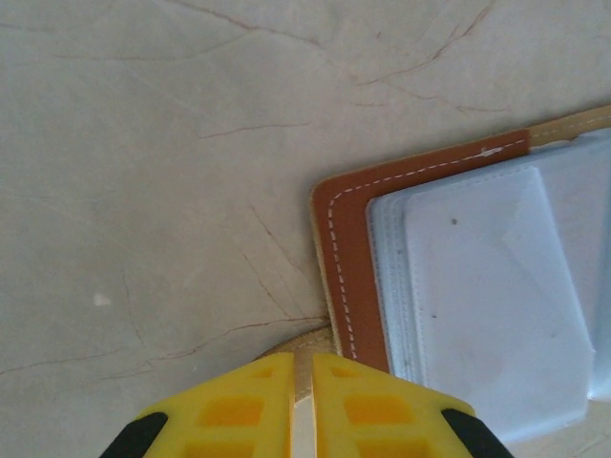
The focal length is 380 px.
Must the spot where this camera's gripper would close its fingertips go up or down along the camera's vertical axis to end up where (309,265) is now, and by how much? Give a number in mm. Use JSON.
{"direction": "up", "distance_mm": 26}

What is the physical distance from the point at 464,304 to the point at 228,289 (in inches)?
2.43

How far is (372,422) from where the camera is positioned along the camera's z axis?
0.07 meters

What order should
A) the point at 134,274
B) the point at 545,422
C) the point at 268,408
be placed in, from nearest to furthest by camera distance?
1. the point at 268,408
2. the point at 134,274
3. the point at 545,422

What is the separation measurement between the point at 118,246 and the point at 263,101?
4.5cm

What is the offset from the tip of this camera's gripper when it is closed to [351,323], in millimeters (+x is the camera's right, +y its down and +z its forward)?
(13, -11, 5)

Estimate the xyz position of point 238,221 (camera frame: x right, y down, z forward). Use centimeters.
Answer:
(-1.4, -0.2, 8.7)

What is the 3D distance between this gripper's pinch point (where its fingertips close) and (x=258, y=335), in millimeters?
15

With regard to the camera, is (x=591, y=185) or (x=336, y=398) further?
(x=591, y=185)

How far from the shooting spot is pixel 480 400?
11.3 centimetres

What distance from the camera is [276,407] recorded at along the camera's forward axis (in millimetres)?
65

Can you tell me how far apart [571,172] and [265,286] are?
3.17 inches

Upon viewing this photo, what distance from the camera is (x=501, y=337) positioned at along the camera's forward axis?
0.10 metres

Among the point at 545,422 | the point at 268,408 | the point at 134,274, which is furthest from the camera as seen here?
the point at 545,422

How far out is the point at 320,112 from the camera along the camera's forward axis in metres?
0.08

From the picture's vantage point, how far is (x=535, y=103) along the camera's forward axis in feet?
0.31

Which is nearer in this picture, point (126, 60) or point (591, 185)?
point (126, 60)

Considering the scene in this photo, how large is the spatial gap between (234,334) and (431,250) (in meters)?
0.06

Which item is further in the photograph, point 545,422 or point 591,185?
point 545,422

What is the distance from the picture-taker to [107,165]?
0.08 meters

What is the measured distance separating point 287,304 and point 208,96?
0.177 feet

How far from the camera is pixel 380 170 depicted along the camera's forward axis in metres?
0.09

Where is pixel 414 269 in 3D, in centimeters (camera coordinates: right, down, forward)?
(2.9, 1.0, 9.3)

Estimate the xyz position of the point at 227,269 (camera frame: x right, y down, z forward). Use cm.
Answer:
(-1.8, 1.0, 9.1)

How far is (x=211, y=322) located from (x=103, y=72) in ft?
0.20

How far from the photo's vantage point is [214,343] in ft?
0.32

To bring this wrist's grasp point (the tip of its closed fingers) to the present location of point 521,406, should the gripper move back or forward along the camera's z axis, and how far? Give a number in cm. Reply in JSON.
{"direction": "forward", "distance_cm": 2.4}
